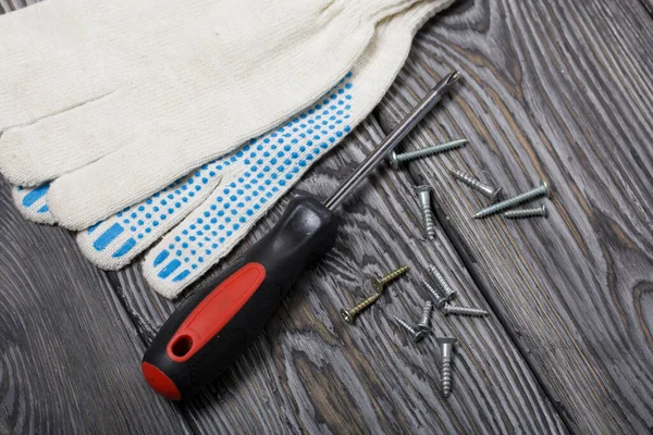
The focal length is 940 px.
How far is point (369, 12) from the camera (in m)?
0.495
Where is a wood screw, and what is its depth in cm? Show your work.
Pixel: (422, 152)
Endpoints: (389, 161), (466, 141)
Size in pixels = √((466 − 389)² + (161 − 141)²) = 80 px
Actual size ≈ 4.1 cm
Depth = focal length × actual size / size in pixels = 940 × 4.1 / 80 = 48.2 cm
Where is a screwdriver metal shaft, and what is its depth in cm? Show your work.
Pixel: (392, 140)
Endpoints: (328, 208), (458, 72)
Size in pixels = √((458 − 328)² + (208 − 72)²) = 188 px
Actual size ≈ 9.5 cm
Depth = focal length × actual size / size in pixels = 940 × 9.5 / 188 = 47.5 cm
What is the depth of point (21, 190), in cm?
46.4
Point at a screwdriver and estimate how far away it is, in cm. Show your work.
Pixel: (258, 280)
Endpoints: (153, 387), (457, 74)
Size in pixels = √((457 − 153)² + (387 − 74)²) = 436 px
Actual size ≈ 20.1 cm
Depth = focal length × actual size / size in pixels = 940 × 20.1 / 436 = 43.3 cm
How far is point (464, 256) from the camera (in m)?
0.470
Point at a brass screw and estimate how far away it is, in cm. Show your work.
Pixel: (387, 278)
Endpoints: (372, 287), (408, 266)
Size in pixels = √((408 − 372)² + (287 − 266)²) = 42 px
Actual size ≈ 2.0 cm
Depth = focal length × actual size / size in pixels = 940 × 2.0 / 42 = 44.8 cm
